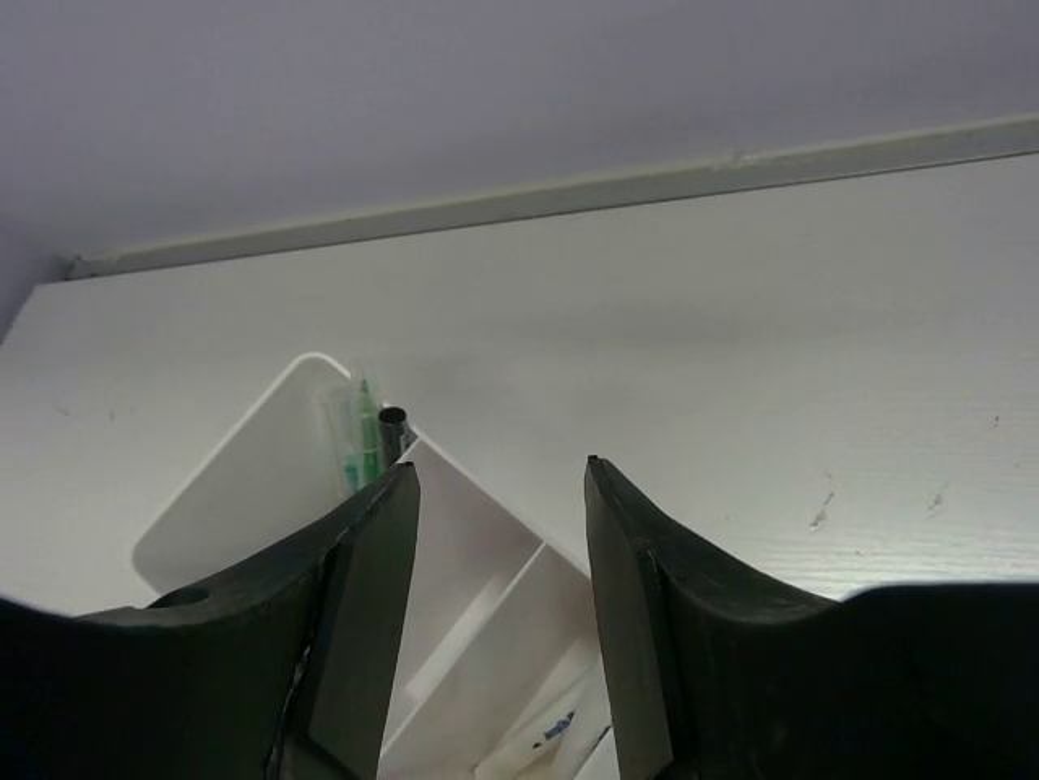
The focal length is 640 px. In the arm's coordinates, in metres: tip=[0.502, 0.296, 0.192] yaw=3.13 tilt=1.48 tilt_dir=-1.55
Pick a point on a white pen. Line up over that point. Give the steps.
White pen: at (551, 736)
Where the gripper would land: (637, 635)
Gap right in the image ≈ -0.029 m
Gap up in the image ≈ -0.040 m
Image right, in the arm's axes = (cos(yaw), sin(yaw)) = (cos(3.13), sin(3.13)) = (-1.000, 0.012)
Image up, in the arm's axes = (-sin(yaw), cos(yaw)) = (-0.012, -1.000)
Move = gap right × image right + gap up × image up = -0.029 × (-1.000, 0.012) + (-0.040) × (-0.012, -1.000) = (0.029, 0.040) m
Target = tip + move = (0.502, 0.296) + (0.029, 0.040) = (0.531, 0.336) m
Distance to move = √(0.029² + 0.040²) = 0.049 m
Lined up before moving (within 0.02 m)? 0.049 ≥ 0.02, so no
